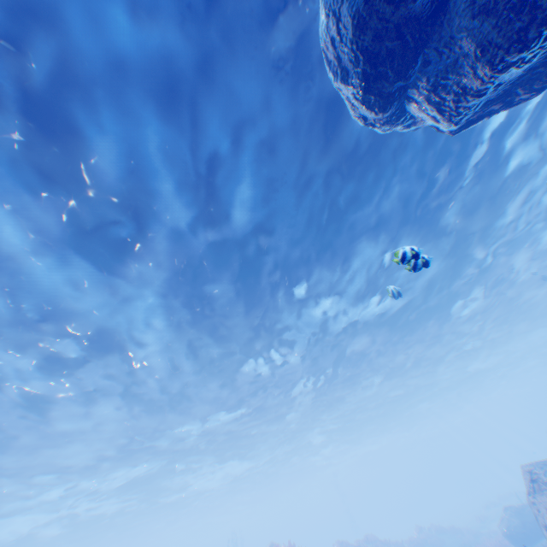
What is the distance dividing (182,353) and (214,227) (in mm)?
8010

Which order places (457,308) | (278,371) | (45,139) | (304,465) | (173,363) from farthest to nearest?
(304,465) → (457,308) → (278,371) → (173,363) → (45,139)

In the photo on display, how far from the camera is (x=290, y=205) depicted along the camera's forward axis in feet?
34.0

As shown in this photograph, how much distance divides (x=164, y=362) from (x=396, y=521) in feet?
318

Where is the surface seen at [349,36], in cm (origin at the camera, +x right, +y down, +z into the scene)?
(123, -382, 440)

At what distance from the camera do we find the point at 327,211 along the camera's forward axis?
11.1 metres

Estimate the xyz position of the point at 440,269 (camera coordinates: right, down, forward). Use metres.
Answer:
(10.27, -0.24, 16.81)

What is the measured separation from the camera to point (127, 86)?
663 centimetres

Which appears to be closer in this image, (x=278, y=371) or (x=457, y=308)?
(x=278, y=371)

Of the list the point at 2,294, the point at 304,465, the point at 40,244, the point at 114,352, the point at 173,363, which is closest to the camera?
the point at 40,244

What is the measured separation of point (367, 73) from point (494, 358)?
44556 mm

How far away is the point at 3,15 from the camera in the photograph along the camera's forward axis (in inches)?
211

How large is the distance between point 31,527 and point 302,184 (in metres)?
40.3

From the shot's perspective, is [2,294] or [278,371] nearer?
[2,294]

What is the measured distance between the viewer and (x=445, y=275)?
1750 centimetres

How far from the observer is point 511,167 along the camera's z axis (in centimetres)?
1257

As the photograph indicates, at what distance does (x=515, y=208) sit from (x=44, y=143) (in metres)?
20.6

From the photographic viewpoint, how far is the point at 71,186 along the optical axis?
25.3 feet

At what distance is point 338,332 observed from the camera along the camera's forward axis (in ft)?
59.9

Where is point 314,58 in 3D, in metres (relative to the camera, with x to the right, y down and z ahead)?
(1.10, -5.81, 7.40)

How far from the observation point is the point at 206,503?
43938mm

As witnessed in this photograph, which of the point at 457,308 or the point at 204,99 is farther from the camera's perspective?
the point at 457,308

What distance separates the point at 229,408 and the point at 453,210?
20041 mm
